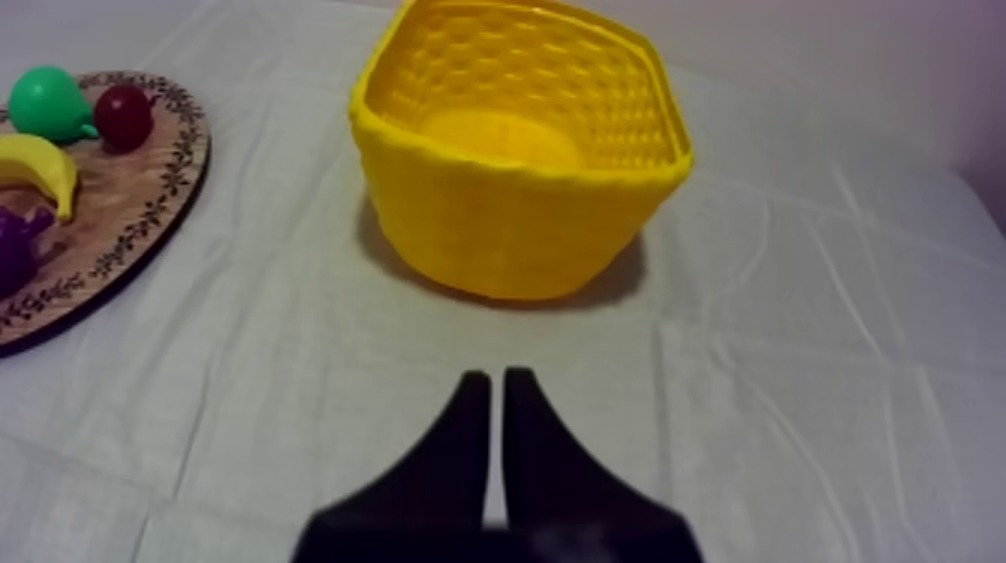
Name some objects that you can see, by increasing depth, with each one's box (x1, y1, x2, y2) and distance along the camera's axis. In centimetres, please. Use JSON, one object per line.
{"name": "yellow toy banana", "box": [0, 133, 78, 222], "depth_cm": 30.0}
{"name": "round wooden tray", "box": [0, 72, 210, 356], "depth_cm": 32.1}
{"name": "green toy fruit", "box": [7, 66, 97, 142], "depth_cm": 32.4}
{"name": "red toy cherry", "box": [94, 85, 153, 153], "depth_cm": 34.0}
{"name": "yellow plastic basket", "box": [349, 0, 693, 299], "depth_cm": 43.0}

